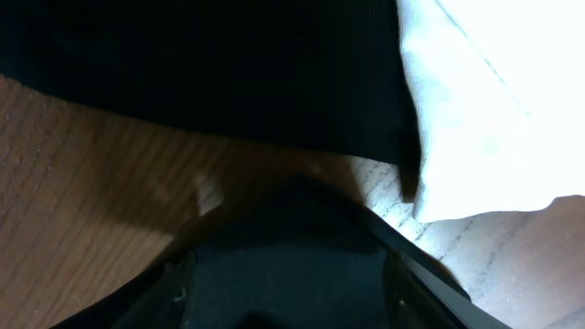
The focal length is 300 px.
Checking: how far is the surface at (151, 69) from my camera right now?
Approx. 0.078m
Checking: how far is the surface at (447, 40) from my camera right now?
Approx. 0.078m
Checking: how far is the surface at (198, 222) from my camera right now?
Approx. 0.104m
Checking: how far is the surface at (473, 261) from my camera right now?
Approx. 0.113m
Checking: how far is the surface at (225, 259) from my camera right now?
Approx. 0.105m
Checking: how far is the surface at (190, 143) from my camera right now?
Approx. 0.094m
